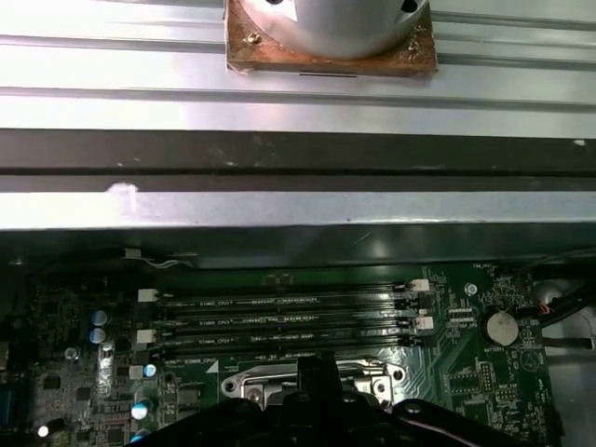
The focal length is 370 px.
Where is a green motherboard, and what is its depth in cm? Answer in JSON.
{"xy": [160, 346], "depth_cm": 19.2}
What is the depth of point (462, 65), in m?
0.29
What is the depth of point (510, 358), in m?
0.22
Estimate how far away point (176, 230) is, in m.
0.07
